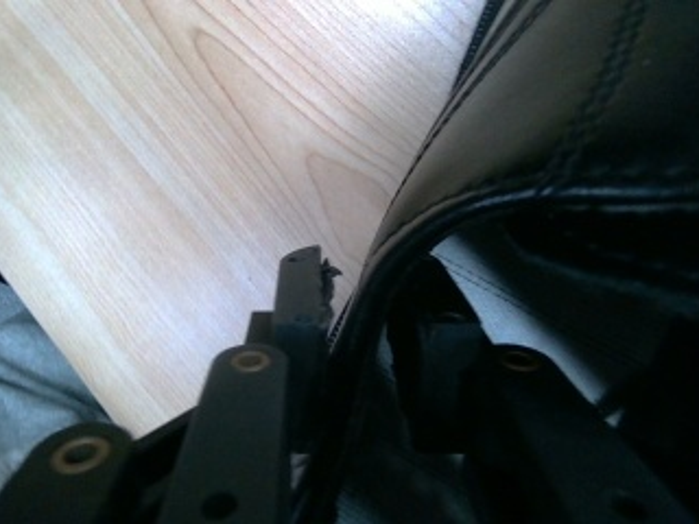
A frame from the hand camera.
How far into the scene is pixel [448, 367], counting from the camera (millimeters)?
Roughly 78 mm.
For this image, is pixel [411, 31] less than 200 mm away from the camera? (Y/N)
Y.
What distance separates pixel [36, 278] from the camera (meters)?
0.182 m.
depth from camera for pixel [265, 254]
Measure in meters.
The depth is 0.159 m.
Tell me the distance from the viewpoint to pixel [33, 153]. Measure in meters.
Somewhere near 0.176 m.
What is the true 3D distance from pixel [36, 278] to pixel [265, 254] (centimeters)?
My estimate is 10.1 cm.
